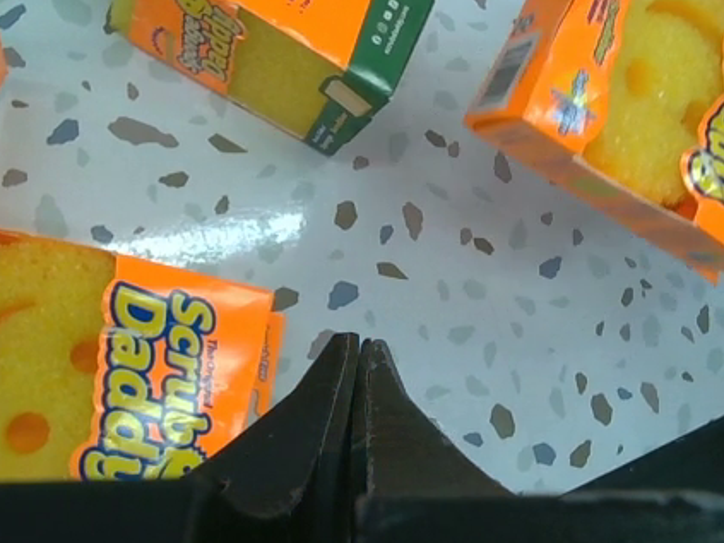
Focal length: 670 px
the point at <526, 425> depth:
367 mm.
Euclidean the point at <670, 542>–the point at <192, 276>:
251 mm.
the point at <678, 48> z distance from camera:
247 mm.
the point at <74, 19> depth estimate:
311 mm.
depth of the point at <587, 45>:
227 mm.
depth at the point at <192, 276>:
269 mm.
distance camera to the point at <670, 542>:
32 mm.
depth at the point at <151, 137>:
316 mm.
